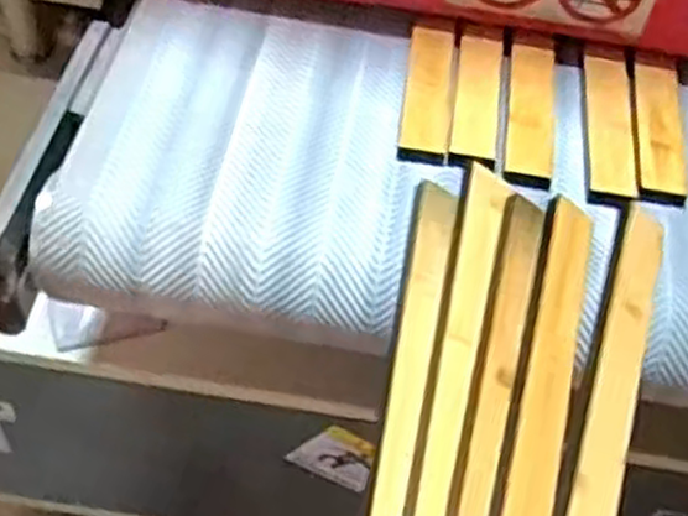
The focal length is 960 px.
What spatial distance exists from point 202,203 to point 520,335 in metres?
0.276

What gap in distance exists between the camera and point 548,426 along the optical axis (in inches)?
24.65

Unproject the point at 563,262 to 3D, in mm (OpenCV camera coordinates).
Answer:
(166, 4, 722)

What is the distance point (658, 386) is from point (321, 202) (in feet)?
0.989

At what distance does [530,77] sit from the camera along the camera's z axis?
2.908 ft

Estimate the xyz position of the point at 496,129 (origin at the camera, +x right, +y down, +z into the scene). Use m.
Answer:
(0.132, -0.111, 0.827)

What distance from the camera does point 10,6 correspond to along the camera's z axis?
1.053m

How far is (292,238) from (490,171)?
0.551 ft

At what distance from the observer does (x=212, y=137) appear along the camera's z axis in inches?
32.22

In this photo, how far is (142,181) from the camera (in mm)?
780

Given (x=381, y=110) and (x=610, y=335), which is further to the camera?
(x=381, y=110)

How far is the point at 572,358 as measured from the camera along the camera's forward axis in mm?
671

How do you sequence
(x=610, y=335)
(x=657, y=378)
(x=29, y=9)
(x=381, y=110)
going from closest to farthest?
1. (x=610, y=335)
2. (x=657, y=378)
3. (x=381, y=110)
4. (x=29, y=9)

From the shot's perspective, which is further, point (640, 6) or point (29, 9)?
point (29, 9)

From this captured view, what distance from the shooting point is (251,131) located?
824 millimetres

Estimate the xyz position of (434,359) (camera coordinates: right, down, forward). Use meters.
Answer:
(0.062, 0.069, 0.653)

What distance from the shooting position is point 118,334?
1.107 m

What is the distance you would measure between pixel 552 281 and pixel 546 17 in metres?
0.306

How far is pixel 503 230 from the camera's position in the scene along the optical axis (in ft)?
2.408

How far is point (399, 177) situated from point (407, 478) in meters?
0.282

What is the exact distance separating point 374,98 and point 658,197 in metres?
0.260

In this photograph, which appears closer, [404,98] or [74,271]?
[74,271]

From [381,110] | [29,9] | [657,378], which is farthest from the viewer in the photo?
[29,9]
